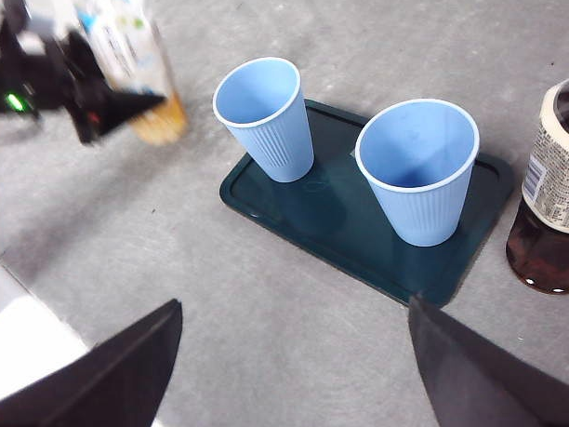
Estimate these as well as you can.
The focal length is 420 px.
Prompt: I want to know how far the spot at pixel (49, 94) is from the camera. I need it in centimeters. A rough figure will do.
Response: 40 centimeters

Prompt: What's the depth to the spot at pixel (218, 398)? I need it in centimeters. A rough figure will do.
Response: 36 centimeters

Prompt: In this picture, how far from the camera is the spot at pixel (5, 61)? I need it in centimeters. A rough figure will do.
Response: 38 centimeters

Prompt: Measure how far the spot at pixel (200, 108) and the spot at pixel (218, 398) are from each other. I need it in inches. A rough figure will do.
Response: 15 inches

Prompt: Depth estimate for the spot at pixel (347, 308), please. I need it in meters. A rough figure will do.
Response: 0.36 meters

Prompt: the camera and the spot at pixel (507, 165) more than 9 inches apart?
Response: yes

